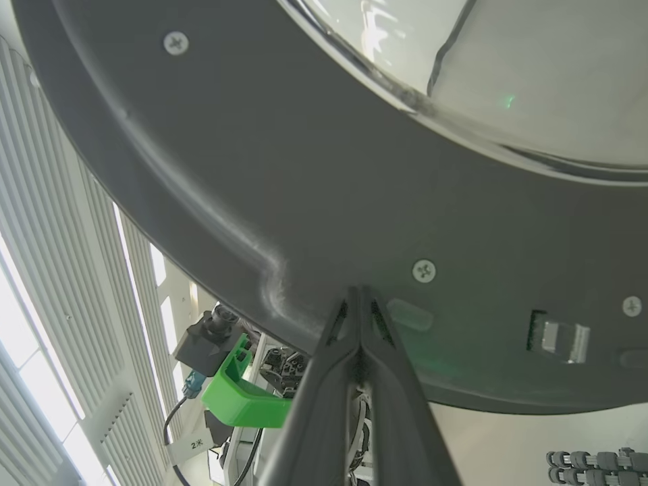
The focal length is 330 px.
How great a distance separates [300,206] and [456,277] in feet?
0.219

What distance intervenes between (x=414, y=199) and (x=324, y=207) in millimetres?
36

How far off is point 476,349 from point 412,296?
0.108 feet

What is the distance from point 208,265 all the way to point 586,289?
0.486 feet

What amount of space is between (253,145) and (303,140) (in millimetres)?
19

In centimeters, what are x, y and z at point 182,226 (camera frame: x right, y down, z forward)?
(-5.2, -0.6, 12.7)

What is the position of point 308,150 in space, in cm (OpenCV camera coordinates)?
(-0.6, -3.6, 13.3)

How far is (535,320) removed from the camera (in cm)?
12.2

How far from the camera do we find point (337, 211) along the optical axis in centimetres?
13.0

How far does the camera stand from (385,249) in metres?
0.126

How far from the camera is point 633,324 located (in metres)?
0.119

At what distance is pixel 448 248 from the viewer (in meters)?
0.126

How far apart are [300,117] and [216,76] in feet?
0.116

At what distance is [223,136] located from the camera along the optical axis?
0.134m

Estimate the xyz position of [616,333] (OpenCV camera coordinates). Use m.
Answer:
(0.118, 0.036, 0.119)

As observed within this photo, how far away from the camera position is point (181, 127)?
13.4 cm

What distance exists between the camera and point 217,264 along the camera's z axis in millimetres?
125

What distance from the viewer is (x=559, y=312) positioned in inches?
4.78
